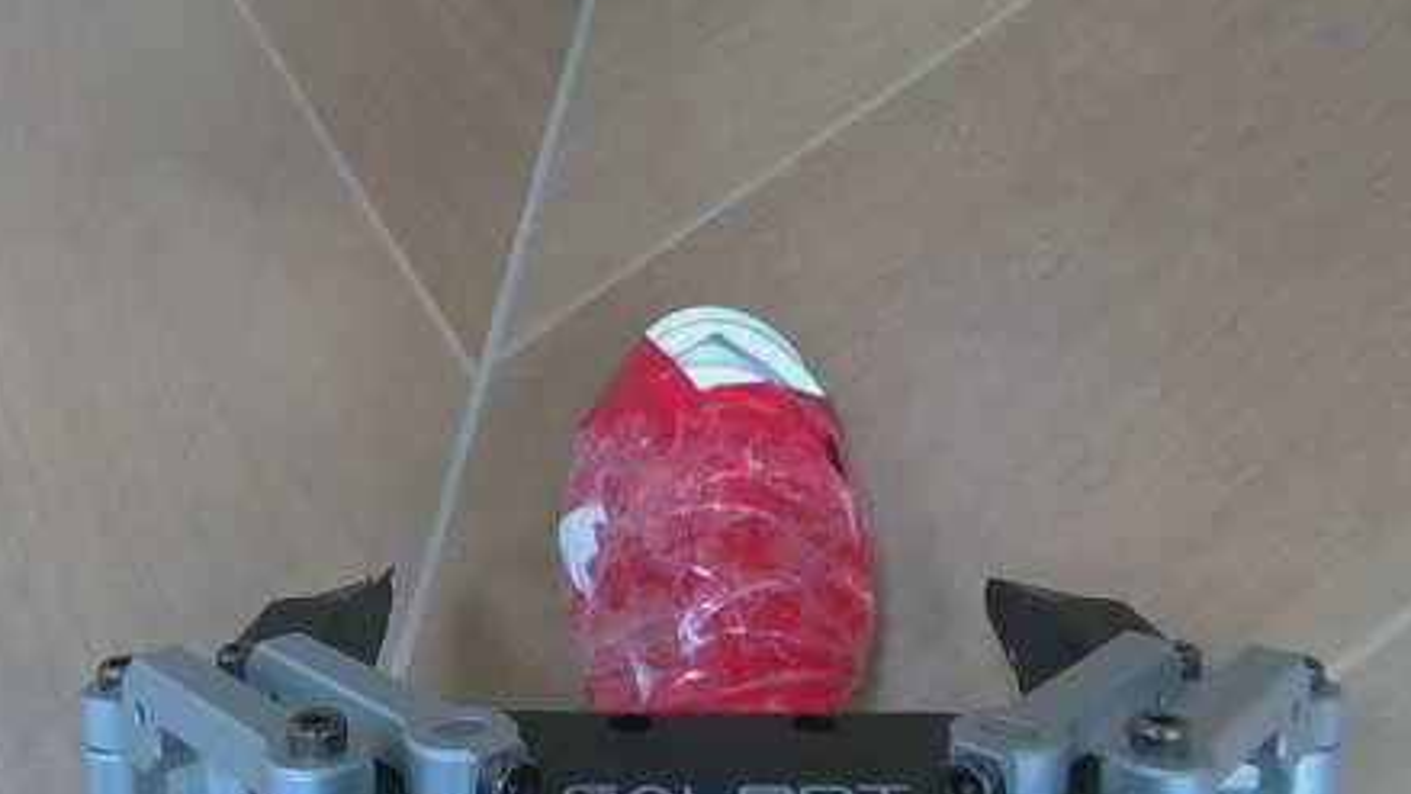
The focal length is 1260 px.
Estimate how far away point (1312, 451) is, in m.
0.222
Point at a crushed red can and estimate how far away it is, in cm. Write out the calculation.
Location: (711, 519)
Edges: (564, 511), (862, 511)
Size in pixels = 862 − 564 = 298 px
Real size ≈ 5.1 cm
Distance = focal length × real size ÷ size in pixels = 1260 × 5.1 ÷ 298 = 21.6 cm
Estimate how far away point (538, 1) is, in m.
0.312
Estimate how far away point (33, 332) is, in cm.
30.6
